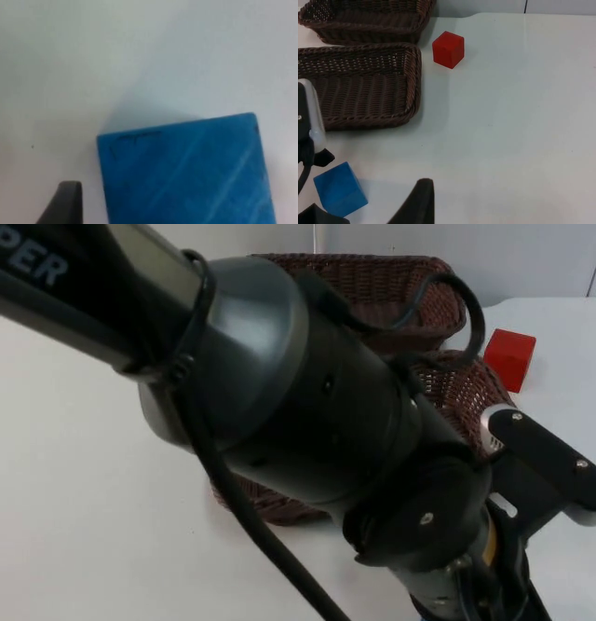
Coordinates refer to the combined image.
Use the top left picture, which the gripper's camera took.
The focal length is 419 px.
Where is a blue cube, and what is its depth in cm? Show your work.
Pixel: (190, 185)
Edges: (106, 205), (268, 181)
Size in pixels = √((268 - 106)² + (205 - 181)²) = 164 px
True size ≈ 4.7 cm
Depth = focal length × true size / size in pixels = 419 × 4.7 / 164 = 12.0 cm
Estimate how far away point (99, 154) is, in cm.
12.4
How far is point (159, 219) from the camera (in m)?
0.122
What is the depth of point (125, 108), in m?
0.172
